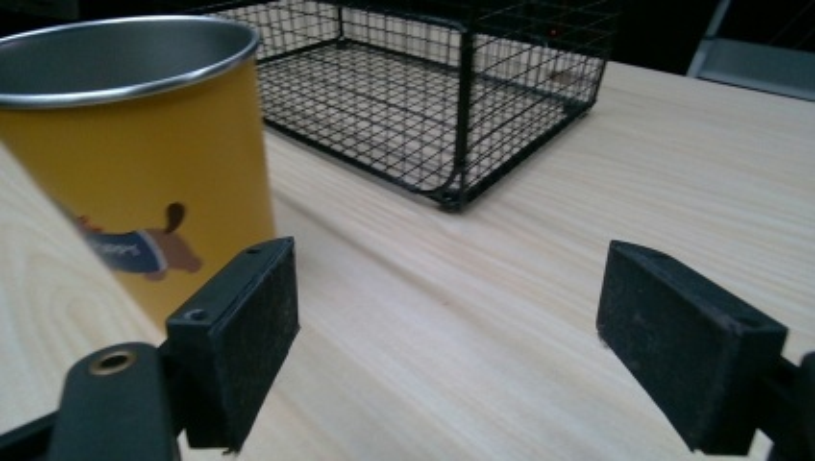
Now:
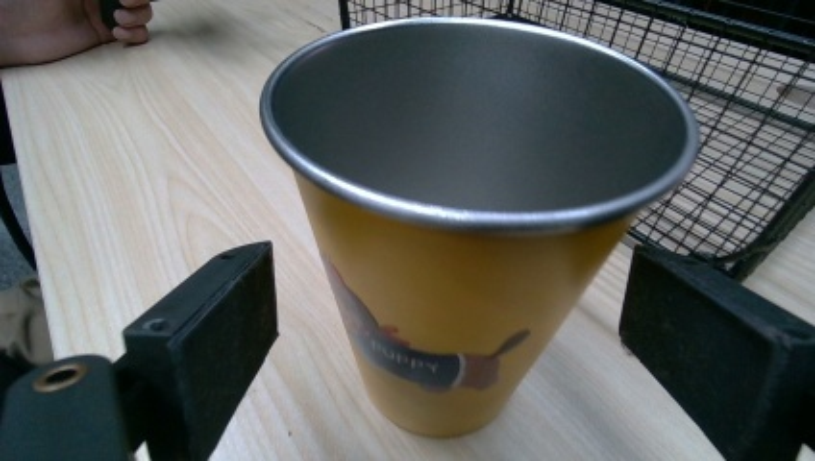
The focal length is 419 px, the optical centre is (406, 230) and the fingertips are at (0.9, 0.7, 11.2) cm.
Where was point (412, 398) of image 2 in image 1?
[149, 294]
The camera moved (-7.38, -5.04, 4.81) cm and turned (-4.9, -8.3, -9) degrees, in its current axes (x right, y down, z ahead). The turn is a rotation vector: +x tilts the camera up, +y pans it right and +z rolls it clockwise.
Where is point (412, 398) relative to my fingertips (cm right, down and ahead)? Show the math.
In image 1: (149, 294)
Lens distortion: small
Corrected for the turn = (149, 294) rotated by (4.9, 8.3, 9) degrees = (224, 221)
Parallax in x = 224 − 412 = -188 px
Pixels from centre = 224 − 406 = -182 px
Depth = (focal length × move right − pixels from centre × move ahead) ÷ parallax = (419 × (-7.38) − (-182) × 4.81) ÷ (-188) = (-3092.22 − (-875.42)) ÷ (-188) = -2216.8 ÷ (-188) = 11.8 cm
Right of the camera = (x − centre x) × depth ÷ focal length = (412 − 406) × 11.8 ÷ 419 = 0.2 cm
Down from the camera = (y − centre y) × depth ÷ focal length = (398 − 230) × 11.8 ÷ 419 = 4.7 cm
From the fingertips = (right, down, depth) − fingertips = (0.2, 4.7, 11.8) − (0.9, 0.7, 11.2) = (-0.7, 4.0, 0.6) cm
Between the fingers? no
